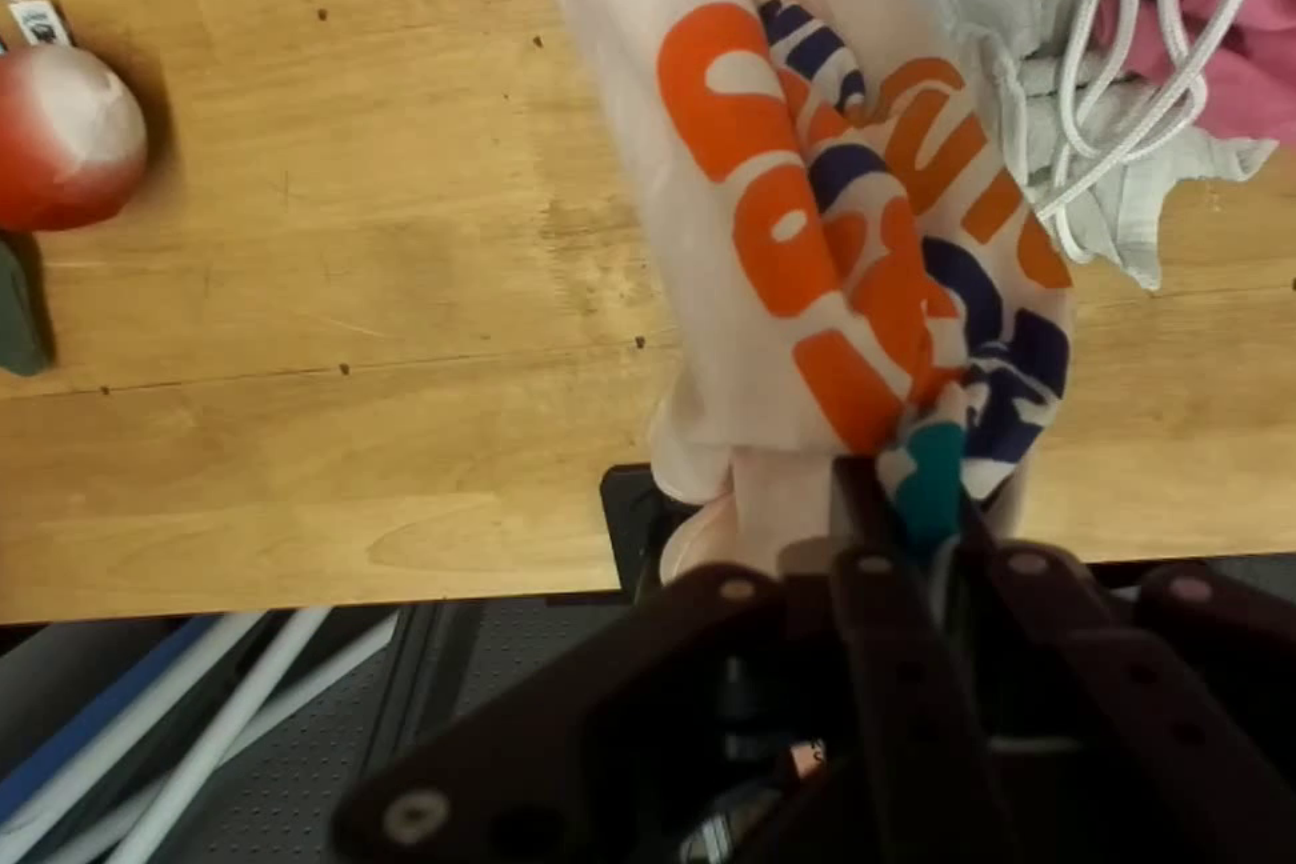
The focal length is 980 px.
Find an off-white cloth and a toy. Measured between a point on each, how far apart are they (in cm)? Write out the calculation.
Off-white cloth: at (1135, 204), depth ≈ 39.4 cm
Toy: at (36, 144), depth ≈ 38.7 cm
Offset in the image plane ≈ 43.8 cm
Depth offset = 39.4 - 38.7 = 0.7 cm
Distance = √(offset in the image plane² + depth offset²) = √(43.8² + 0.7²) = 43.8 cm
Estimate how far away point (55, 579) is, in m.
0.578
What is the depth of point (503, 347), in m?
0.484
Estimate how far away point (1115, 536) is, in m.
0.504
